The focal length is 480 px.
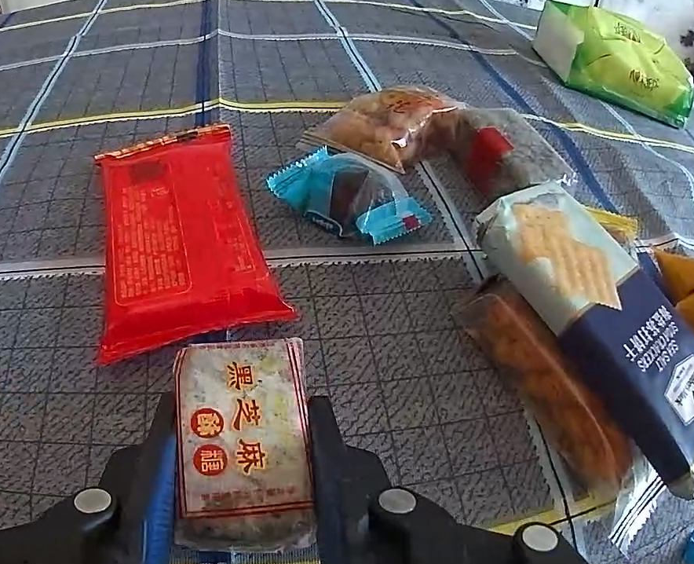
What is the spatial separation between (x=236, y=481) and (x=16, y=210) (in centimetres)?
16.1

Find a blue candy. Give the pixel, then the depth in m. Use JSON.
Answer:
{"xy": [348, 205], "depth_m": 0.170}

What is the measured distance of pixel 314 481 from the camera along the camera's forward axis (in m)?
0.097

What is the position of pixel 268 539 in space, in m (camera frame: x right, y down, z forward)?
(-0.015, 0.056, 0.094)

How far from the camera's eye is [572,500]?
0.130 m

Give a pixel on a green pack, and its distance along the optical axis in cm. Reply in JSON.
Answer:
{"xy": [619, 64], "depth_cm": 31.2}

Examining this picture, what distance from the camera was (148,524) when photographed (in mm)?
70

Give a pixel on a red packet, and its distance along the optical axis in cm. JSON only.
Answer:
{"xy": [180, 240], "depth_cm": 15.7}

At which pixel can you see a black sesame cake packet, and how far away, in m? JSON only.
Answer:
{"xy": [242, 444], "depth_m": 0.100}

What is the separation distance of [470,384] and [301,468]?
73 millimetres

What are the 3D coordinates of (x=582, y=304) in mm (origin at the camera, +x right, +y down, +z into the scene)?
(73, 6, 135)

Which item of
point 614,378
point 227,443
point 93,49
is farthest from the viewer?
point 93,49

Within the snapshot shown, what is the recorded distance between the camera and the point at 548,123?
277 millimetres

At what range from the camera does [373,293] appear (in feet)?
0.561

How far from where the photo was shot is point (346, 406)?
0.462ft

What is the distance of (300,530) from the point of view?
9.6 centimetres

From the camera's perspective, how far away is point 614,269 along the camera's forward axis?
0.152 m

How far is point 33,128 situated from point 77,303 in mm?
139

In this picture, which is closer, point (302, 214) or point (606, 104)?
point (302, 214)

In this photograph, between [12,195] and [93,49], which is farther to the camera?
[93,49]

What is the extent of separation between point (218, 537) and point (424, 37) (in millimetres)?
378

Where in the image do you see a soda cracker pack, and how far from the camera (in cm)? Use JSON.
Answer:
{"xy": [611, 319], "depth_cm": 13.5}
